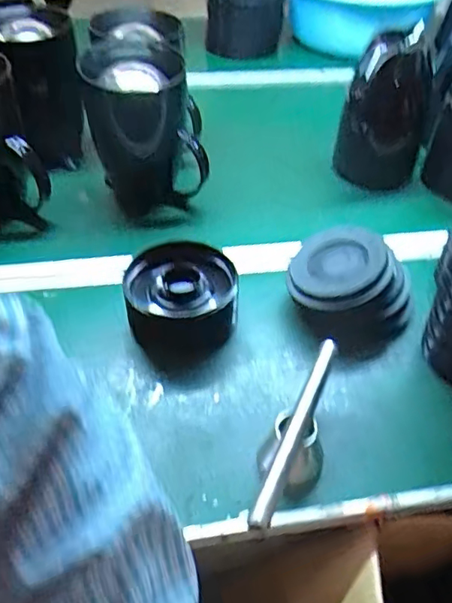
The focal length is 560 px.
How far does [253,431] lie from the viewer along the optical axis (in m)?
0.533

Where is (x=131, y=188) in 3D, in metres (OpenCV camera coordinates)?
(-0.146, -0.172, 0.877)

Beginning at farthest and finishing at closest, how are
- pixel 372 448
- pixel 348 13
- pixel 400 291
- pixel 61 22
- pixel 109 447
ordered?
pixel 348 13 → pixel 61 22 → pixel 400 291 → pixel 372 448 → pixel 109 447

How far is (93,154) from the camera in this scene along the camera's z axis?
82.3cm

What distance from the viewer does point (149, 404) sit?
0.567m

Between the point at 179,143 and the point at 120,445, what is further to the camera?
the point at 179,143

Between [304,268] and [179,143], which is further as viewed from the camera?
[179,143]

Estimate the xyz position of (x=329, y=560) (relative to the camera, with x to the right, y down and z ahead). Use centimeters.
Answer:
(10.1, 25.2, 52.0)

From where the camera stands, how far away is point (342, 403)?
0.569 metres

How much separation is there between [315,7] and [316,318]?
860 mm

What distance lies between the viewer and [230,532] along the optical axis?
46.7 centimetres

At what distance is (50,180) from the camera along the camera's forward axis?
30.84 inches

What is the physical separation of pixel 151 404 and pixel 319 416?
17.2 cm

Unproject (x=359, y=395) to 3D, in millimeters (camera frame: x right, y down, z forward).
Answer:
(143, 101, 583)

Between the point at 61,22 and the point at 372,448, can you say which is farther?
the point at 61,22

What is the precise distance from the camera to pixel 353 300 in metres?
0.594

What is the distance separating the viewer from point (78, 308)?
67.3 cm

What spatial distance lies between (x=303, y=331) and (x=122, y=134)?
0.372 m

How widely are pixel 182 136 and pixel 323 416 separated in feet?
1.367

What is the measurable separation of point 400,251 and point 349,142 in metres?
0.212

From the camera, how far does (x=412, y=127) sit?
2.794ft

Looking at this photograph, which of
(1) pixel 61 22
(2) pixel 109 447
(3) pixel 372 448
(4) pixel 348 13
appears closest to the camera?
(2) pixel 109 447

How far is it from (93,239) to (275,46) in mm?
731
